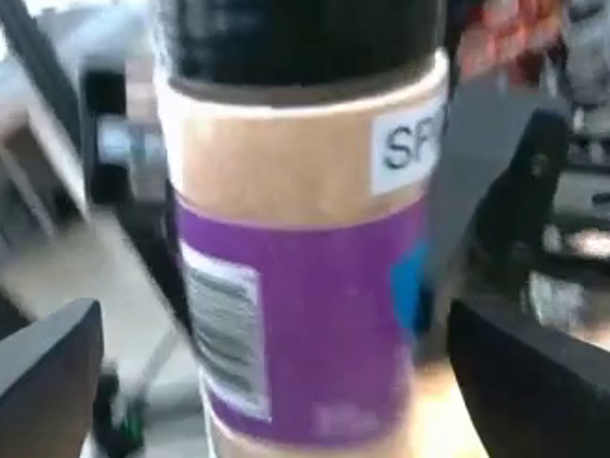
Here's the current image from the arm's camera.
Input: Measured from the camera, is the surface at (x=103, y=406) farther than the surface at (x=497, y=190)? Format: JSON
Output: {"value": true}
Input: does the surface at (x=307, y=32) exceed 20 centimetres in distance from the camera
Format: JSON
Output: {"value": false}
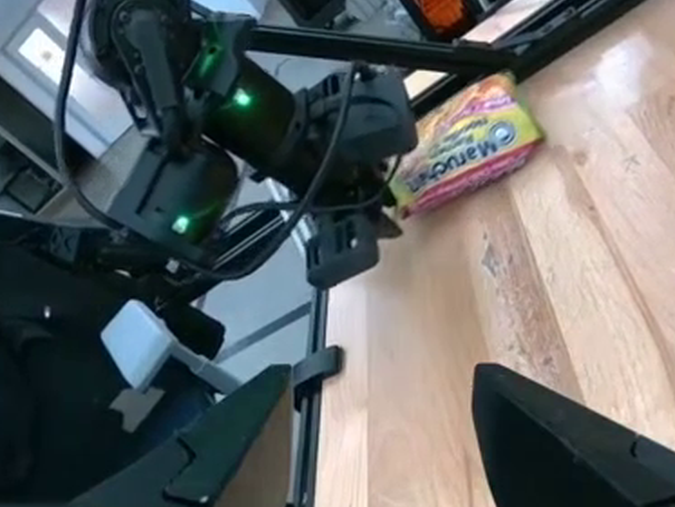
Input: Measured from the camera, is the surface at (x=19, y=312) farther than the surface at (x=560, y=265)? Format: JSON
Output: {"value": true}
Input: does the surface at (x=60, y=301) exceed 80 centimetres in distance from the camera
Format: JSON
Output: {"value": true}
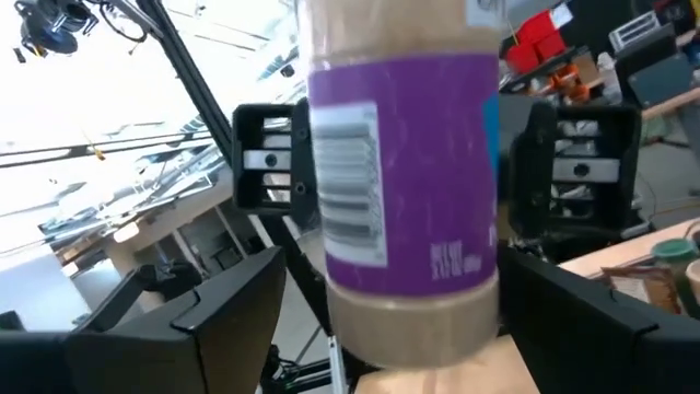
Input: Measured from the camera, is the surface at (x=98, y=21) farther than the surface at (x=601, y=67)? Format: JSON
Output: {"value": true}
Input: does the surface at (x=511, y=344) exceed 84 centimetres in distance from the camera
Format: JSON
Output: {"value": false}
